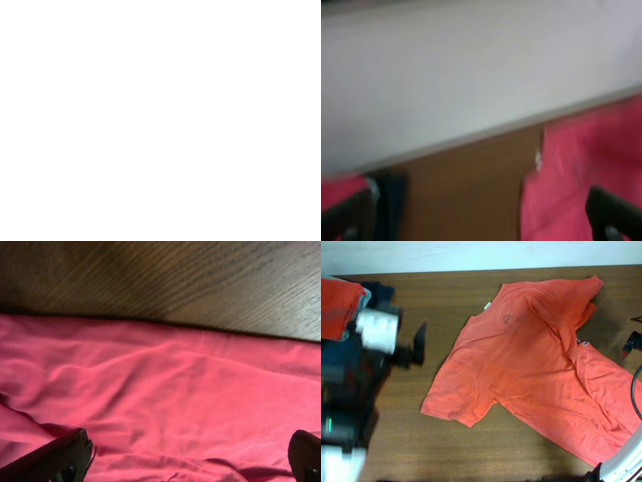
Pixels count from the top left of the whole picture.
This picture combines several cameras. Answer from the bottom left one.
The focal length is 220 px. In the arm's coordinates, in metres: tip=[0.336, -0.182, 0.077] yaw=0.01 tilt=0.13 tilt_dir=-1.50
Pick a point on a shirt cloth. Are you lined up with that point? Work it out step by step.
Shirt cloth: pixel (177, 395)
Where the gripper would land: (189, 348)
Error right in the picture ≈ -0.010 m
Error up in the picture ≈ -0.048 m
Picture right, in the arm's axes = (cos(yaw), sin(yaw)) = (cos(0.01), sin(0.01)) = (1.000, 0.010)
Picture up, in the arm's axes = (-sin(yaw), cos(yaw)) = (-0.010, 1.000)
Move = error right * picture right + error up * picture up = -0.010 * (1.000, 0.010) + (-0.048) * (-0.010, 1.000) = (-0.010, -0.048) m
Goal = tip + move = (0.336, -0.182) + (-0.010, -0.048) = (0.326, -0.230) m
Distance to move = sqrt((-0.010)^2 + (-0.048)^2) = 0.049 m
Lined up (within 0.02 m)? 0.049 >= 0.02, so no
